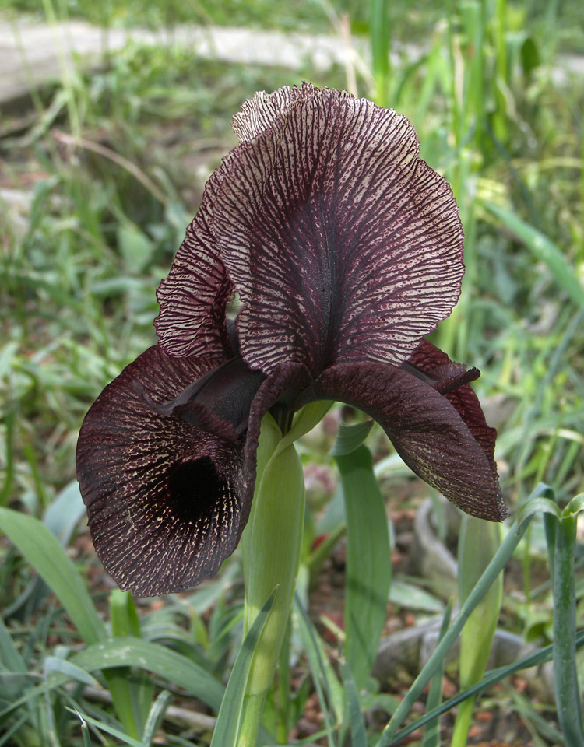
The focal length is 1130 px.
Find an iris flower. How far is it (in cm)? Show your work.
Position in the image: (287, 340)
Opposite edges: (128, 585), (412, 130)
Apparent span = sqrt((412 - 128)^2 + (585 - 130)^2) = 536 px
True span ≈ 13.7 cm
Distance from the camera = focal length * true span / apparent span = 1130 * 13.7 / 536 = 28.9 cm
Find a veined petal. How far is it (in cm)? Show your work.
Position in the image: (334, 233)
Opposite edges: (306, 86), (360, 359)
Apparent span = sqrt((360 - 306)^2 + (359 - 86)^2) = 278 px
True span ≈ 7.1 cm
Distance from the camera = focal length * true span / apparent span = 1130 * 7.1 / 278 = 28.9 cm
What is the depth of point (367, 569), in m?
0.37
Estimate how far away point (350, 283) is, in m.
0.29
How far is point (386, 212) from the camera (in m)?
0.29
